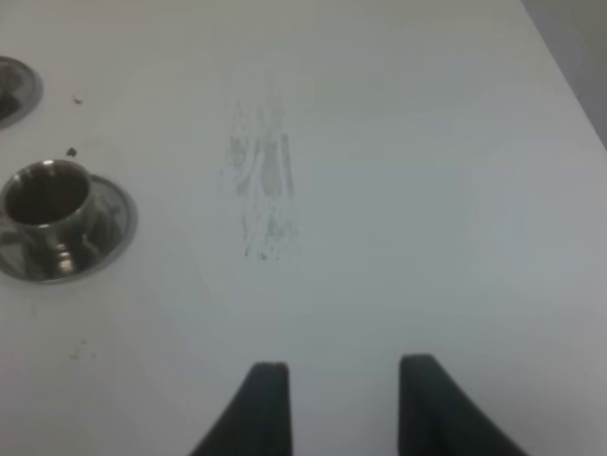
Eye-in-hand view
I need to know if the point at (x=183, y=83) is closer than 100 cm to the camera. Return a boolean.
True
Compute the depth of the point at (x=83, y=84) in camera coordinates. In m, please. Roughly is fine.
Its depth is about 0.57 m.
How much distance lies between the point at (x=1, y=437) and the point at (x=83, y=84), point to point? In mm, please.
roughly 311 mm
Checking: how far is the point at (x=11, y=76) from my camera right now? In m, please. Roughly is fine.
It's 0.56 m away.
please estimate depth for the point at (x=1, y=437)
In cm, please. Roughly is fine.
The depth is 37 cm.
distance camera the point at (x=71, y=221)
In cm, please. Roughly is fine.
I'd say 42 cm.
